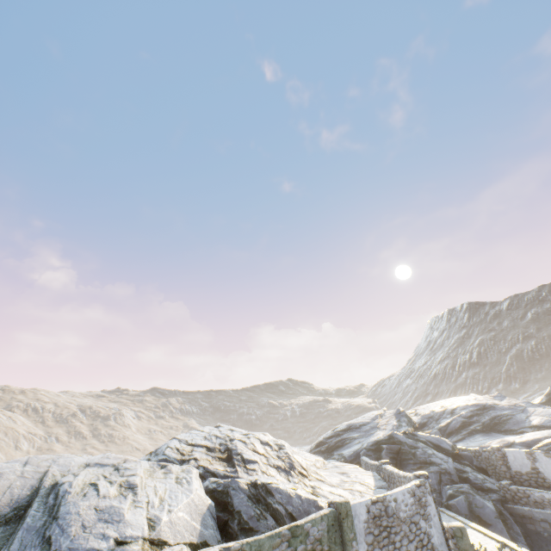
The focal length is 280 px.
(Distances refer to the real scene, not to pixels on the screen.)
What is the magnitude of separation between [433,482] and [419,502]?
9664 mm

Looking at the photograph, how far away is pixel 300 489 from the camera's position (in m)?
13.8

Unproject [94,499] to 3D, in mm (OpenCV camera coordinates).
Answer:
(-6126, 7581, 9312)

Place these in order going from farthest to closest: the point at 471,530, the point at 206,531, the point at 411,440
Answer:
1. the point at 411,440
2. the point at 471,530
3. the point at 206,531

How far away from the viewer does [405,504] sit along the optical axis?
1230cm

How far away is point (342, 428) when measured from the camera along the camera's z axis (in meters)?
32.6

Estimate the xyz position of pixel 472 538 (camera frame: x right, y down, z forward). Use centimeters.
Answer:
(1013, 1354, 1418)

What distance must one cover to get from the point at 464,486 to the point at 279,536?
17394mm

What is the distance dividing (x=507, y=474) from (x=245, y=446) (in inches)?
727

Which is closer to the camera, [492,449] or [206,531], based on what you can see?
[206,531]

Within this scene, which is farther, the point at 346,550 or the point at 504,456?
the point at 504,456

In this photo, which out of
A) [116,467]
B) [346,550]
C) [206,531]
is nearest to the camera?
[346,550]

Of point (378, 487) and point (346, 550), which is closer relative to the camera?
point (346, 550)

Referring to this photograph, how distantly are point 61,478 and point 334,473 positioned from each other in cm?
1714

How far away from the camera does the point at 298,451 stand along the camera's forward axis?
2692 centimetres

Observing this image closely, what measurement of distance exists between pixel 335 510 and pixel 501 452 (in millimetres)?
17331

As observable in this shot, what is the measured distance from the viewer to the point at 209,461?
16.5 metres

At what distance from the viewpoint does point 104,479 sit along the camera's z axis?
10766mm

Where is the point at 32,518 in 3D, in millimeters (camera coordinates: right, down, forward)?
(-7614, 7614, 8625)

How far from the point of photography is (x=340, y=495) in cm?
1592

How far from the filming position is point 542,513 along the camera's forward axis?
1661cm

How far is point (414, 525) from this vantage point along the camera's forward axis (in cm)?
1205

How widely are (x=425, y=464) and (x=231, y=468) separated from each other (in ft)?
49.8
